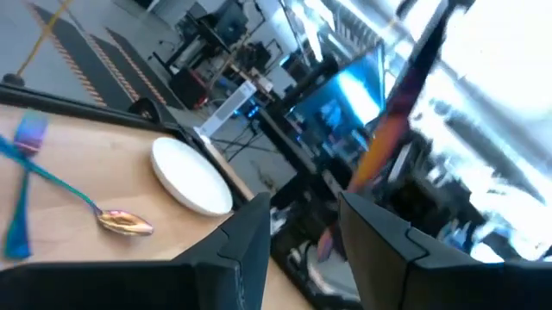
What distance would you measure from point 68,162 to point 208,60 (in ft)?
14.483

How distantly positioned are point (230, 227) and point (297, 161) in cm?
110.3

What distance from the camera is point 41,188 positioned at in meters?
0.297

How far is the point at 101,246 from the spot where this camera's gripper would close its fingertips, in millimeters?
292

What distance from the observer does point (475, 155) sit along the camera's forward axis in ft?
12.284

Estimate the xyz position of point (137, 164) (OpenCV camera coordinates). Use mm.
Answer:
(-237, 11, 468)

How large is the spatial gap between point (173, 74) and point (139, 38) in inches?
39.40

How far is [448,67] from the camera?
3739 mm

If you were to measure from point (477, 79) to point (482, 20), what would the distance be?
71.6cm

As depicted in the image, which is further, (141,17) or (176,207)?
(141,17)

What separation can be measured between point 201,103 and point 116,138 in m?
3.864

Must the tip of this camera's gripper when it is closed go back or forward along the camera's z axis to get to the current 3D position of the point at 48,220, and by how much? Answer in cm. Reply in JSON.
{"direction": "forward", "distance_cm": 16.8}

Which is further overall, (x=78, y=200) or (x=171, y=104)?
(x=171, y=104)

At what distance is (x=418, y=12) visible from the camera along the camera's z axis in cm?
375.3

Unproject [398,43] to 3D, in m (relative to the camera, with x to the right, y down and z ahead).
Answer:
(1.785, -1.705, 4.141)

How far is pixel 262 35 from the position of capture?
470.7 cm

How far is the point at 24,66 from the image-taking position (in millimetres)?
1829

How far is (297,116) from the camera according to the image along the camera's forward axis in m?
1.252

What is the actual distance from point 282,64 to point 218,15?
127.4 centimetres

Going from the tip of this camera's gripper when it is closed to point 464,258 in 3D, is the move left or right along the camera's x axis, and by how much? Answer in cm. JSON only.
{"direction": "right", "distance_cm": 3.1}

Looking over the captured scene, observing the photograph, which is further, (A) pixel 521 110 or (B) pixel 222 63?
(B) pixel 222 63

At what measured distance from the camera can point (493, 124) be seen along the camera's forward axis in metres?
3.643

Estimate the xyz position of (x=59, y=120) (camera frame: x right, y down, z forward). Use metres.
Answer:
(-0.312, -0.054, 0.395)

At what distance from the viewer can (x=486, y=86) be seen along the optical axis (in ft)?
11.854

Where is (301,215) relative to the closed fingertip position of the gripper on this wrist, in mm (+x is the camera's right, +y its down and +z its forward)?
(40, 108, 500)

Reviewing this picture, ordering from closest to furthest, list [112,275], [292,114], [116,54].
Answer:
[112,275]
[292,114]
[116,54]

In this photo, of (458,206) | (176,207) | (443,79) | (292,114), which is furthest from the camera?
(443,79)
